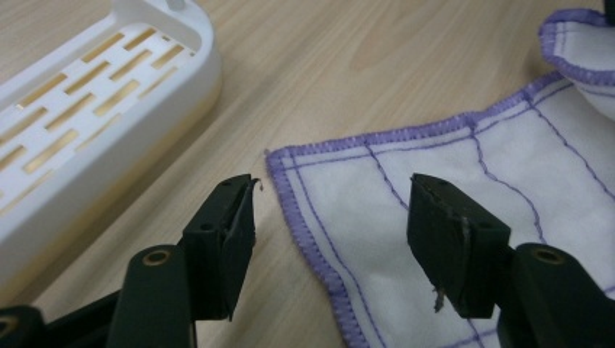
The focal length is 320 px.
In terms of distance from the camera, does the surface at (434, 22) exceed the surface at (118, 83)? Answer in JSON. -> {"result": true}
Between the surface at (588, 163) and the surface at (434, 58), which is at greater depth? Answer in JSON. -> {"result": "surface at (434, 58)"}
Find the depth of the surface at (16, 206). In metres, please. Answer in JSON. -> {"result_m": 0.097}
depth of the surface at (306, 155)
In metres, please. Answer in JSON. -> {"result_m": 0.138}
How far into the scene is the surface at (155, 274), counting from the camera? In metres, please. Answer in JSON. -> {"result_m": 0.060}
